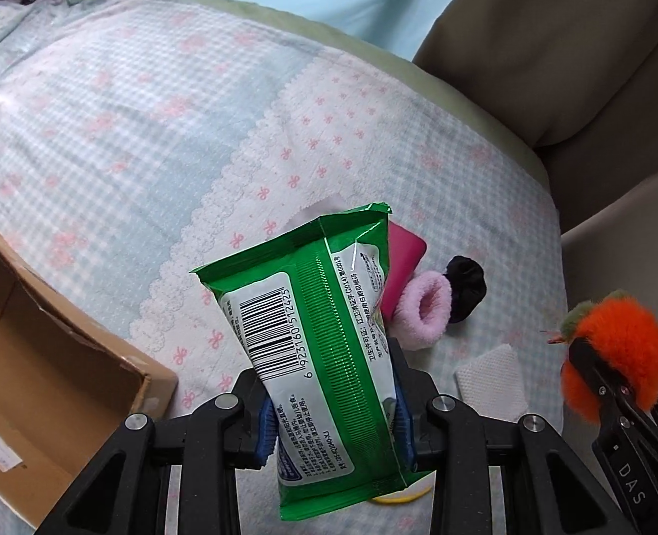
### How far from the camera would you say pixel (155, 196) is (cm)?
Approximately 28.2 centimeters

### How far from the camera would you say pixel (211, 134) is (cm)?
Approximately 32.4 centimeters

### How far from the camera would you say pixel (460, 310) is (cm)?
Approximately 30.1 centimeters

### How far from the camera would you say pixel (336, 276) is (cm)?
Approximately 9.3 centimeters

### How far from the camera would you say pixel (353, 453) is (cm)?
Approximately 8.5 centimeters

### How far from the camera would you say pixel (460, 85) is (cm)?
Approximately 54.3 centimeters

